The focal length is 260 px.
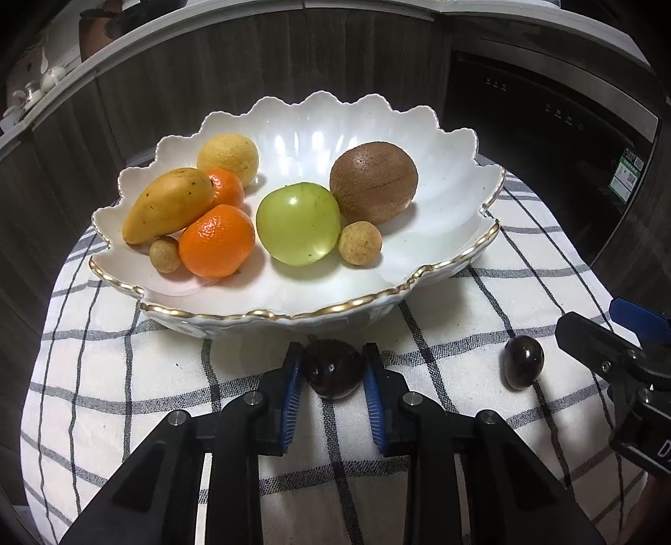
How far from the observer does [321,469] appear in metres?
0.09

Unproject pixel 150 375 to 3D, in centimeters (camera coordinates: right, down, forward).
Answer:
(-10.7, 5.4, 11.7)

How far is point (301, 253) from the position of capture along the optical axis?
0.438 feet

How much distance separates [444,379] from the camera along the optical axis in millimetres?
118

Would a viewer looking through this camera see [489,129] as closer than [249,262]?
No

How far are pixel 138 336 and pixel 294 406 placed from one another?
0.12 m

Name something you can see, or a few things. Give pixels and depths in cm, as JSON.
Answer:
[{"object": "green apple", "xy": [298, 223], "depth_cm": 12.6}, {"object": "lemon", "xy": [227, 158], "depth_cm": 17.6}, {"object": "kiwi", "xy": [373, 181], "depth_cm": 14.0}, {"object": "mango", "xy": [168, 204], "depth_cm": 11.3}, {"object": "dark plum", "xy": [332, 368], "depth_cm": 10.3}, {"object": "bowl", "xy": [294, 319], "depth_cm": 7.4}]

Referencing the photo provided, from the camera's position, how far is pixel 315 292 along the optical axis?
14.5cm

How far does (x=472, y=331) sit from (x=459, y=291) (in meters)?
0.03

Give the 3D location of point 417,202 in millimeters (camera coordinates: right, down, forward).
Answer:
(66, -63, 184)

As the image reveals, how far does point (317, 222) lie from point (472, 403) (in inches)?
4.84

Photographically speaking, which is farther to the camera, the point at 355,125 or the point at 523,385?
the point at 355,125

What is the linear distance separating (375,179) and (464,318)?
0.320ft

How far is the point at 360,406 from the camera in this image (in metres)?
0.11

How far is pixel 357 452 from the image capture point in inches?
3.85

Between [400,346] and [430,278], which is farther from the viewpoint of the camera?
[400,346]

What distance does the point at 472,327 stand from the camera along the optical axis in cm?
13.4

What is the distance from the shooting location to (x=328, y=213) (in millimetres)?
131
